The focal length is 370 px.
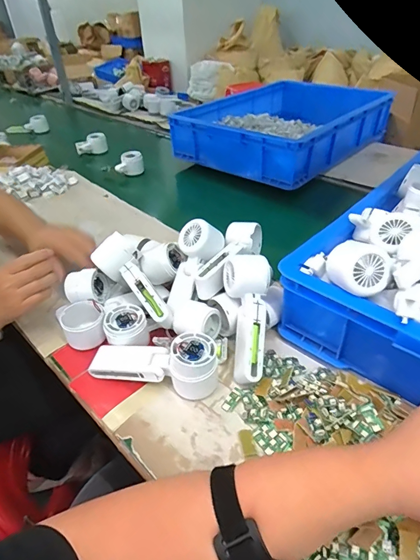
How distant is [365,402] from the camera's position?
0.406m

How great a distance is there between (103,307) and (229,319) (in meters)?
0.192

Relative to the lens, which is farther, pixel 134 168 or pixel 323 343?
pixel 134 168

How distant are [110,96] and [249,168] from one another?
889 millimetres

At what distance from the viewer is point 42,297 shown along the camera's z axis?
528mm

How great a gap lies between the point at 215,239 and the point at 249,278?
0.305 feet

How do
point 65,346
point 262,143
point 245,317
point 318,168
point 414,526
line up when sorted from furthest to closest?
point 318,168 > point 262,143 > point 65,346 > point 245,317 > point 414,526

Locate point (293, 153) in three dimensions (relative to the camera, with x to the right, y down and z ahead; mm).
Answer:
(179, -273, 791)

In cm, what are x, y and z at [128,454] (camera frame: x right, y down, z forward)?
(-9.1, 19.5, 41.0)

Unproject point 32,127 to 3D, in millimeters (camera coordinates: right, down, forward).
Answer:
(-646, -554, 1334)

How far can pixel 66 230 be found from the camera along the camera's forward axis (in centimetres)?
63.3

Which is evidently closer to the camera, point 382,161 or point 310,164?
point 310,164

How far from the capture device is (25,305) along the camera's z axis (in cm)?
52.0

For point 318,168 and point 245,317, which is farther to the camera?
point 318,168

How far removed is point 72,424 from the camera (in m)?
0.702

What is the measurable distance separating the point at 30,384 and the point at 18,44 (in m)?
1.683

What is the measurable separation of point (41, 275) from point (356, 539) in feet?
1.579

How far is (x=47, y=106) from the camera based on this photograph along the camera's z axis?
66.83 inches

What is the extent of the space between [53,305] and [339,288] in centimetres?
44.9

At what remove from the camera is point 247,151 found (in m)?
0.860

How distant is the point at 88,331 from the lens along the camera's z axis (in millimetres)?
517

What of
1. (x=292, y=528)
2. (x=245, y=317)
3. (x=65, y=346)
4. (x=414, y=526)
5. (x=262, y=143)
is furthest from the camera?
(x=262, y=143)

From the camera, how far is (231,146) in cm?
89.3
